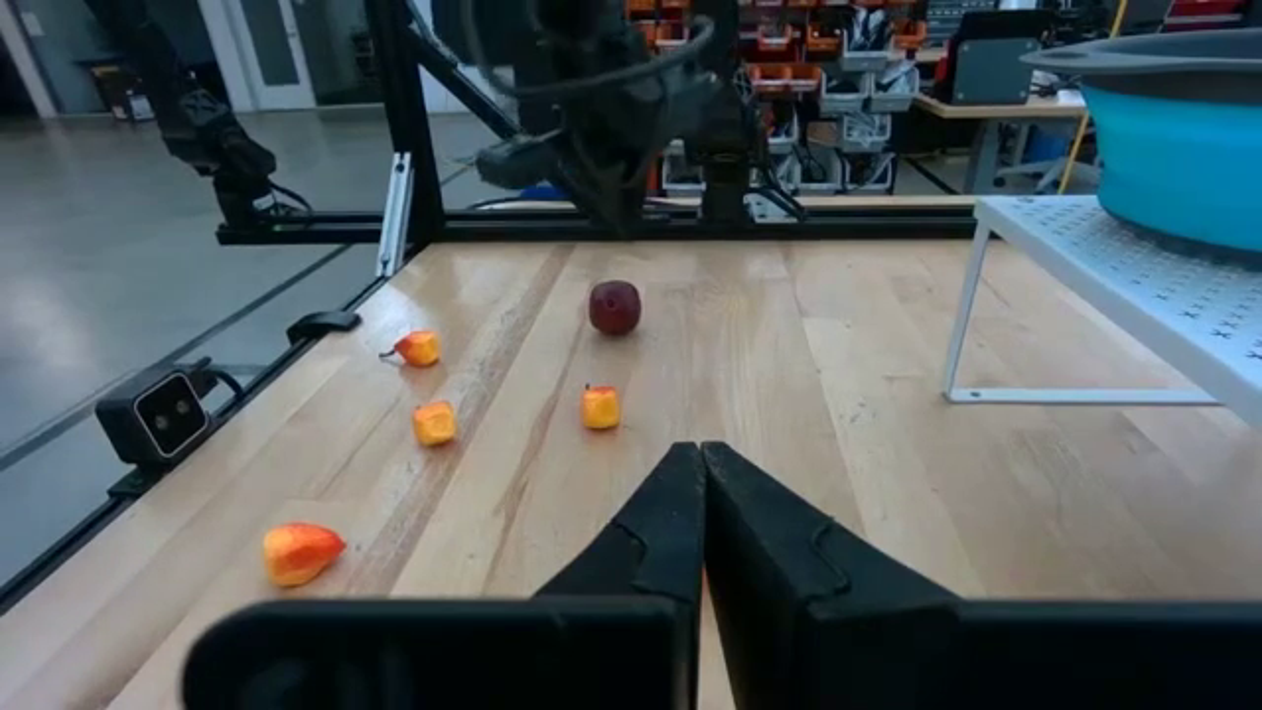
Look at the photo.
Input: Going straight to the elongated red-yellow fruit near (304,545) from the dark red ball, does the wrist move toward the image's left or right side?
A: left
B: right
Output: A
Input: If the gripper traveled in a straight line from the camera to each object, which trip would be longer, the dark red ball or the elongated red-yellow fruit near (304,545)?
A: the elongated red-yellow fruit
B: the dark red ball
Output: B
Input: Which is horizontally closer to the image's right edge, the elongated red-yellow fruit near (304,545) or the dark red ball?
A: the elongated red-yellow fruit
B: the dark red ball
Output: B
Input: With focus locked on the elongated red-yellow fruit near (304,545), does the dark red ball sit in front of the focus or behind the focus?
A: behind the focus
B: in front of the focus
Output: A
